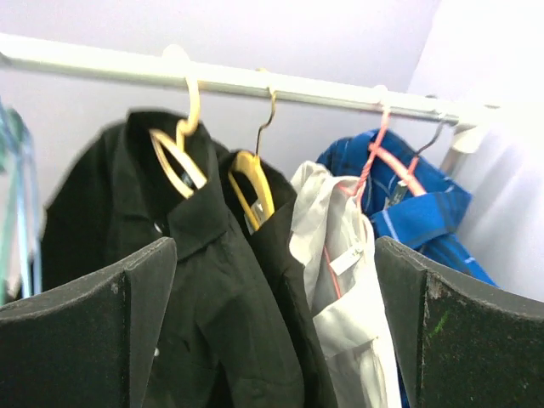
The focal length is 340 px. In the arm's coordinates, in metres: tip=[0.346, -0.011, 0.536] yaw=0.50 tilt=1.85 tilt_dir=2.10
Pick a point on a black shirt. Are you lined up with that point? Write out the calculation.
Black shirt: at (269, 241)
Spot straight below the gripper: (252, 399)
Offset right in the picture ~ 0.005 m
Offset up in the picture ~ 0.113 m
Picture right, in the arm's axes = (cos(yaw), sin(yaw)) = (cos(0.50), sin(0.50)) = (0.878, 0.479)
Picture up, in the arm's axes = (-sin(yaw), cos(yaw)) = (-0.479, 0.878)
Move = offset right * picture right + offset up * picture up = 0.005 * (0.878, 0.479) + 0.113 * (-0.479, 0.878) = (-0.050, 0.102) m
Goal = tip + move = (0.346, -0.011) + (-0.050, 0.102) = (0.296, 0.091) m
Length of the move = sqrt((-0.050)**2 + 0.102**2) = 0.114 m
Lined up (within 0.02 m)? 0.114 >= 0.02, so no
